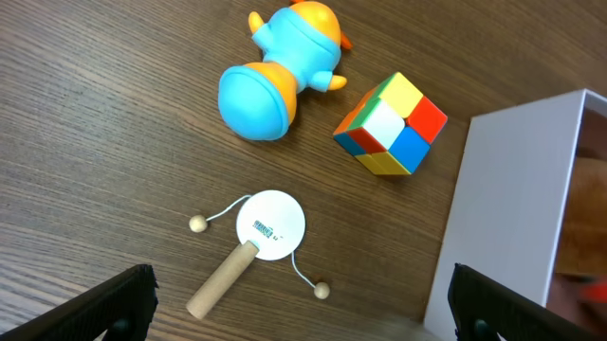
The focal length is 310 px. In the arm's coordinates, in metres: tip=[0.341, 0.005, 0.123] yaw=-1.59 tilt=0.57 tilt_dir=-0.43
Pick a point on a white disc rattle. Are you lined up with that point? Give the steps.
White disc rattle: at (266, 232)
Spot straight below the gripper: (256, 229)
Offset right in the image: about 0.007 m
Offset up in the image: about -0.002 m
Image right, in the arm's axes = (cos(yaw), sin(yaw)) = (cos(-1.59), sin(-1.59)) = (-0.019, -1.000)
Image up, in the arm's axes = (-sin(yaw), cos(yaw)) = (1.000, -0.019)
Move = offset right * image right + offset up * image up = 0.007 * (-0.019, -1.000) + (-0.002) * (1.000, -0.019) = (-0.002, -0.007) m
Goal = tip + move = (0.341, 0.005) + (-0.002, -0.007) = (0.339, -0.002) m
Distance to move = sqrt((-0.002)^2 + (-0.007)^2) = 0.007 m
Lined up (within 0.02 m)? 0.007 < 0.02, so yes
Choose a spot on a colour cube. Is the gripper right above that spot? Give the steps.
Colour cube: at (391, 125)
Spot straight below the gripper: (256, 229)
Offset right in the image: about 0.082 m
Offset up in the image: about 0.072 m
Image right, in the arm's axes = (cos(yaw), sin(yaw)) = (cos(-1.59), sin(-1.59)) = (-0.019, -1.000)
Image up, in the arm's axes = (-sin(yaw), cos(yaw)) = (1.000, -0.019)
Move = offset right * image right + offset up * image up = 0.082 * (-0.019, -1.000) + 0.072 * (1.000, -0.019) = (0.070, -0.083) m
Goal = tip + move = (0.341, 0.005) + (0.070, -0.083) = (0.411, -0.078) m
Distance to move = sqrt(0.070^2 + (-0.083)^2) = 0.109 m
Lined up (within 0.02 m)? 0.109 >= 0.02, so no
